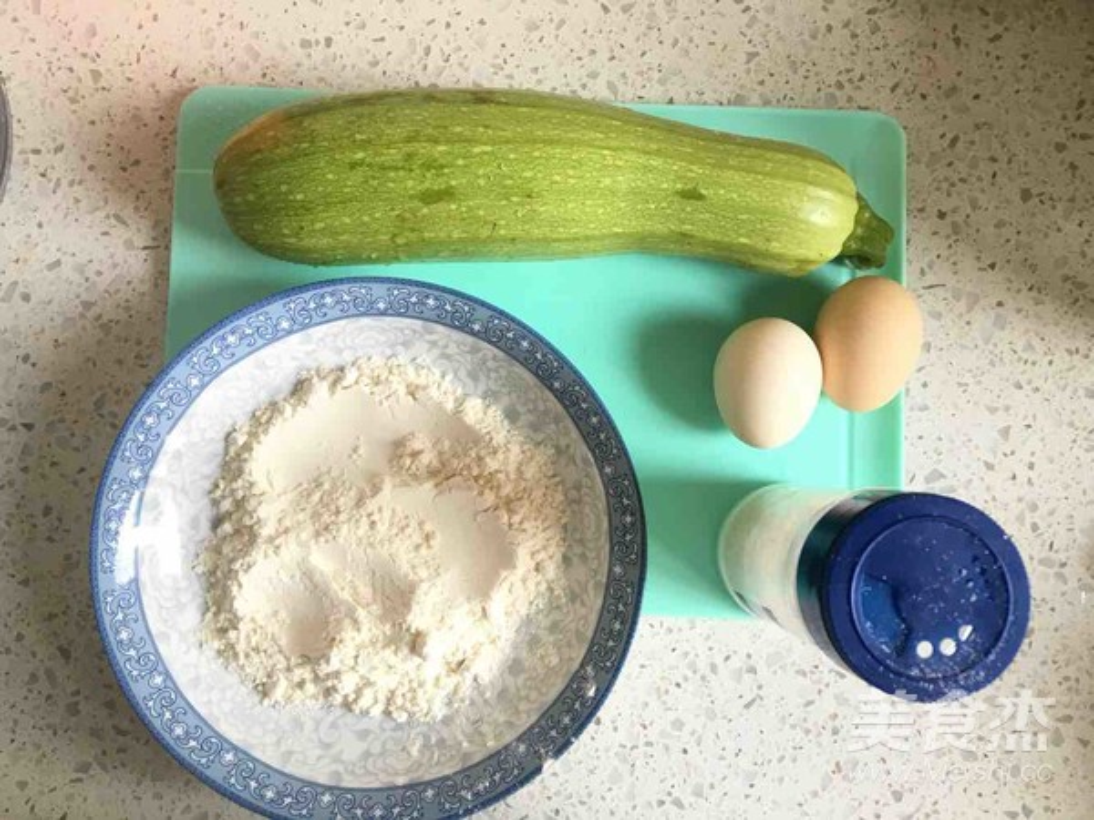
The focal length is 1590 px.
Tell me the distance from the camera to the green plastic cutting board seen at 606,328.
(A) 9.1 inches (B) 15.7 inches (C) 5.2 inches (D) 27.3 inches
D
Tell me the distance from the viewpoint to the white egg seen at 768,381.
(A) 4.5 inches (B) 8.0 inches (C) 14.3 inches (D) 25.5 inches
D
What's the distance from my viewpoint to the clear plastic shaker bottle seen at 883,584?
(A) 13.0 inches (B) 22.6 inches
B
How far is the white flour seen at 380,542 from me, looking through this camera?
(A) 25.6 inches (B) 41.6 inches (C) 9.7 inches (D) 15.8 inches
A
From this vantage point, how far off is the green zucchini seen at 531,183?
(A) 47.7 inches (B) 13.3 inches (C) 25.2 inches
C
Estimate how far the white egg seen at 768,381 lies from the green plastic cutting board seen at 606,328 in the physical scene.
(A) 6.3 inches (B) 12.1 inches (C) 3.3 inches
C
